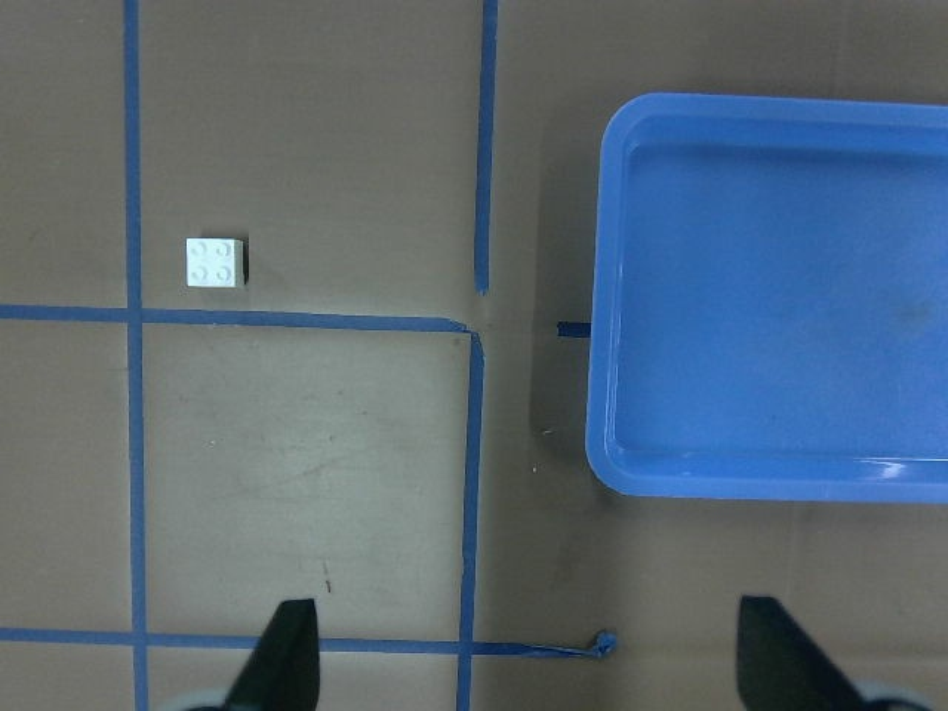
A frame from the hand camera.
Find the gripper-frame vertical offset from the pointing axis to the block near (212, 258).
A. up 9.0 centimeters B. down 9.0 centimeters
A
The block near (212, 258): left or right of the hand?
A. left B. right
A
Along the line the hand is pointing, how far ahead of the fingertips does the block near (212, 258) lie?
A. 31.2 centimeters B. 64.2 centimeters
A
